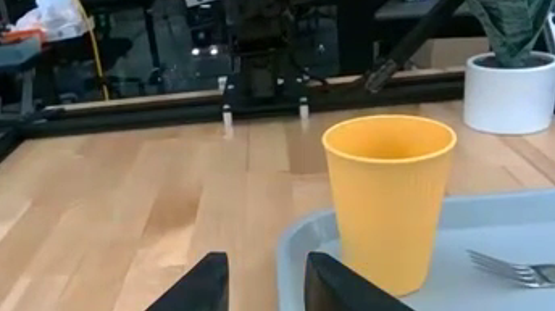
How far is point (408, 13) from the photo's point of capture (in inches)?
44.45

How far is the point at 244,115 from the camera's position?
784 millimetres

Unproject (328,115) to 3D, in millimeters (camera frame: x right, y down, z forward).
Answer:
(71, -58, 780)

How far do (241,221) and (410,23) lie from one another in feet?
2.53

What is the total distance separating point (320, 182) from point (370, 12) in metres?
0.71

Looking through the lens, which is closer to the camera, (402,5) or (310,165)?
(310,165)

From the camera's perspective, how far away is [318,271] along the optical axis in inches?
3.79

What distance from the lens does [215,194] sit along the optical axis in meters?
0.56

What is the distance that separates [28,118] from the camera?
32.02 inches

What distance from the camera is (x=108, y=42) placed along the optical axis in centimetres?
330.4

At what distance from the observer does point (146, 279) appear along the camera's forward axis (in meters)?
0.41

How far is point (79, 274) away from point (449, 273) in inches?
11.68

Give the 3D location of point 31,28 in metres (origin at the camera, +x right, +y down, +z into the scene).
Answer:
(-1.077, -0.558, 2.200)

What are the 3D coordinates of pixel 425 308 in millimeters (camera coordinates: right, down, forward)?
(100, 106, 366)

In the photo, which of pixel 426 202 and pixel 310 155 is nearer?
pixel 426 202

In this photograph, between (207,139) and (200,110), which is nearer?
(207,139)

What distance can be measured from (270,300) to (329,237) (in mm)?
91

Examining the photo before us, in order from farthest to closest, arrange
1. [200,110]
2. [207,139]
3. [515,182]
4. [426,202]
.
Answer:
[200,110], [207,139], [515,182], [426,202]

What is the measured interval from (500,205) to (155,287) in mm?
295

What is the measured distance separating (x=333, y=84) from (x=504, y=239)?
17.44 inches

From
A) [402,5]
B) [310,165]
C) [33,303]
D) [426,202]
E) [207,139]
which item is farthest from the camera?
[402,5]

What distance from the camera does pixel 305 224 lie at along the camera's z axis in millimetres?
433

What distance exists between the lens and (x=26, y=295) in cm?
39.9
